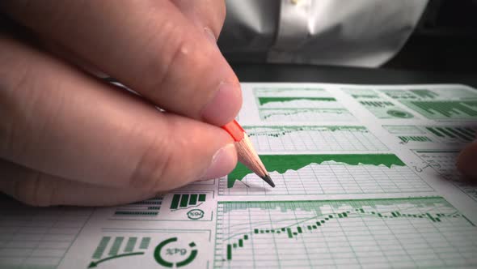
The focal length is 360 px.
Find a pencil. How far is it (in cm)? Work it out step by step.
Location: (247, 151)
Edge pixels: (229, 122), (273, 187)
Span in pixels = √((273 - 229)² + (187 - 122)²) = 78 px
Real span ≈ 2.7 cm
Distance = focal length · real span / span in pixels = 360 · 2.7 / 78 = 12.5 cm
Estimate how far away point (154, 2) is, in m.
0.096
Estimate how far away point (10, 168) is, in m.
0.106
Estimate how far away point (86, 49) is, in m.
0.094
